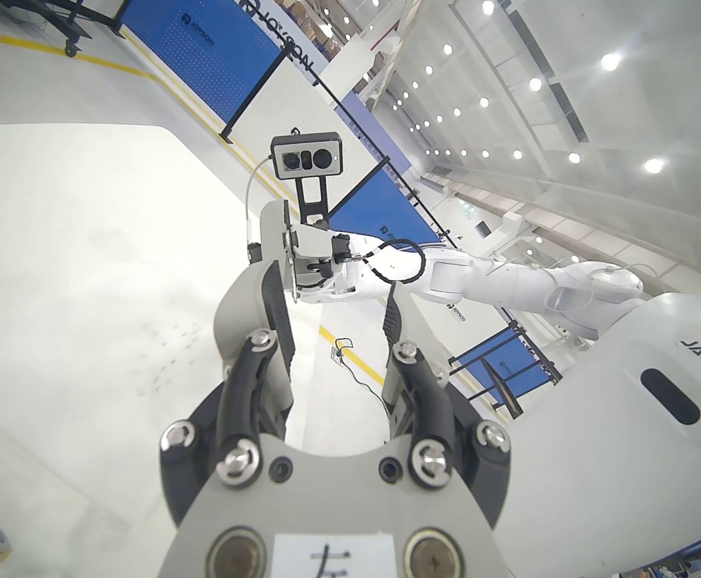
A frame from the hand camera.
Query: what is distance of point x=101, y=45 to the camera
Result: 1880 mm
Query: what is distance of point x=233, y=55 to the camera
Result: 2406 mm
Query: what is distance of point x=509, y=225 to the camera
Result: 5271 mm
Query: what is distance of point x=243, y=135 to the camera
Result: 2772 mm
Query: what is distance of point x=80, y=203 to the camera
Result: 326 mm
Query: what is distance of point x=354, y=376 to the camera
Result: 1967 mm
